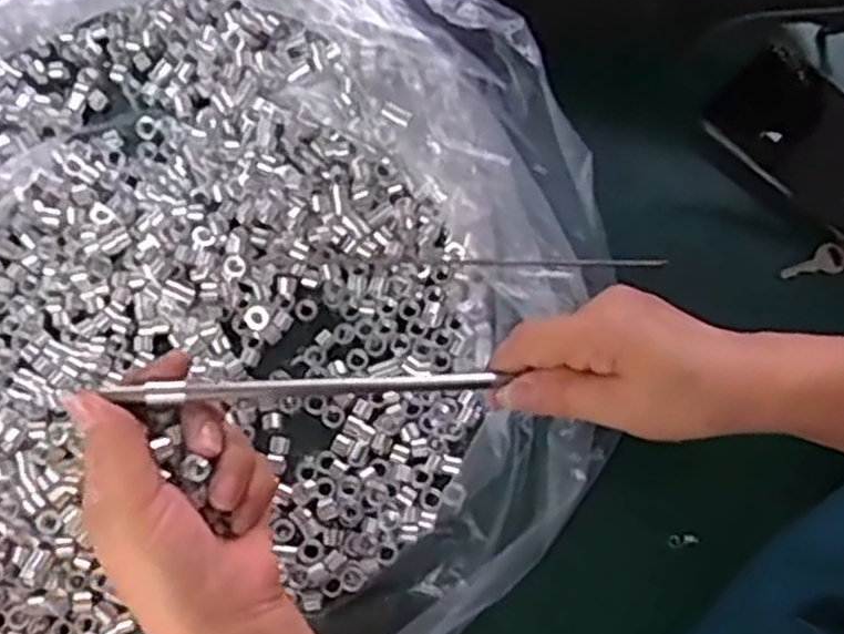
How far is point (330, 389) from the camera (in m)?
0.40
